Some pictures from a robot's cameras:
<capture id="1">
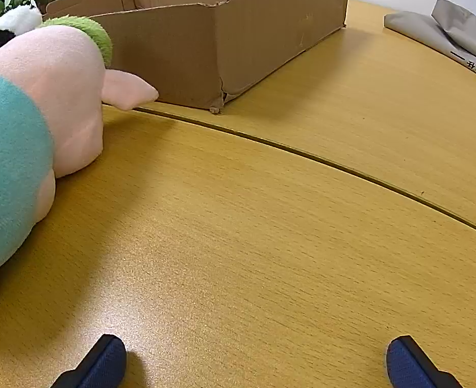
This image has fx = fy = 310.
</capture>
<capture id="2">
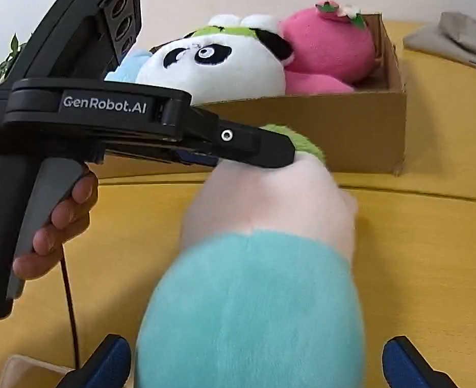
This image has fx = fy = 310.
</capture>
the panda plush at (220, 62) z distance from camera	27.3 cm.
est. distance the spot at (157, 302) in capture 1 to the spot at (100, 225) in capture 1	5.8 cm.
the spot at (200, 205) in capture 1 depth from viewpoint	15.7 cm.
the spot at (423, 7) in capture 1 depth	61.7 cm.
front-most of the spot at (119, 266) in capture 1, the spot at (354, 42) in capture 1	The spot at (119, 266) in capture 1.
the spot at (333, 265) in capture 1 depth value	12.8 cm.
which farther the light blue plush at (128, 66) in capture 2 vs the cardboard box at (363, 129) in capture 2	The light blue plush.
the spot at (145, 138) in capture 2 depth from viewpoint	12.5 cm.
